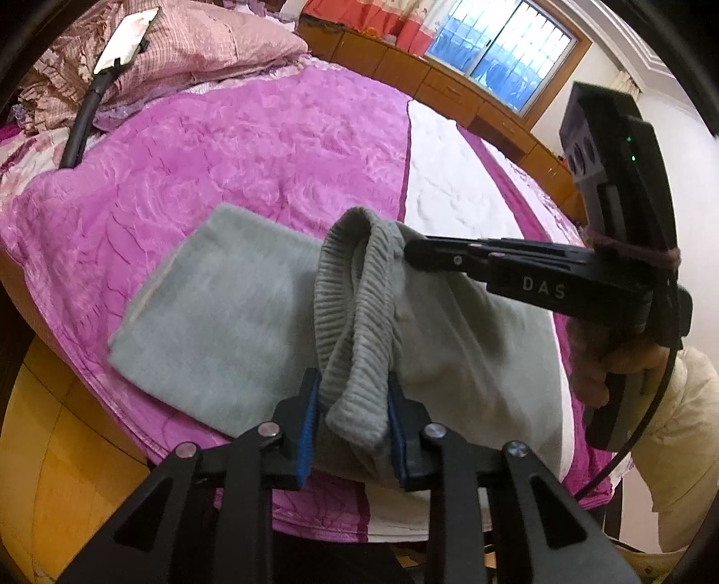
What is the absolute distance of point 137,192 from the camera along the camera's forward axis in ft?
0.493

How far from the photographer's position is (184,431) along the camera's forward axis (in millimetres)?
108

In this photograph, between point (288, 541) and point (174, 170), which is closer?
point (288, 541)

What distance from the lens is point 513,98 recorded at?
1.842m

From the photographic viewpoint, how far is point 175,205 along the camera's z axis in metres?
0.178

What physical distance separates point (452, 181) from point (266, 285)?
18.03 inches

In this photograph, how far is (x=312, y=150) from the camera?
1.055 ft

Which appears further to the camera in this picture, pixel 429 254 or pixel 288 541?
pixel 429 254

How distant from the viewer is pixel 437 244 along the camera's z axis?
6.10 inches

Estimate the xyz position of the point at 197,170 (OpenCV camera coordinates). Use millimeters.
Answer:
(-143, -130, 210)

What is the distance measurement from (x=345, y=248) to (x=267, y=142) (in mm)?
248

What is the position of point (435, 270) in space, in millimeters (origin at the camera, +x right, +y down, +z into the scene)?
(53, -22, 162)

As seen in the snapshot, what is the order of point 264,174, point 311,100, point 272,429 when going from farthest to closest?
point 311,100 → point 264,174 → point 272,429

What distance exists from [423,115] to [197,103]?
0.871 meters

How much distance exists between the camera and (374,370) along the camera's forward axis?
104mm

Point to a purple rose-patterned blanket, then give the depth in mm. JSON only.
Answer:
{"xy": [247, 148], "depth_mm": 263}

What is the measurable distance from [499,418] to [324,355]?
12.5 cm

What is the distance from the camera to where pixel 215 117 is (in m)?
0.285
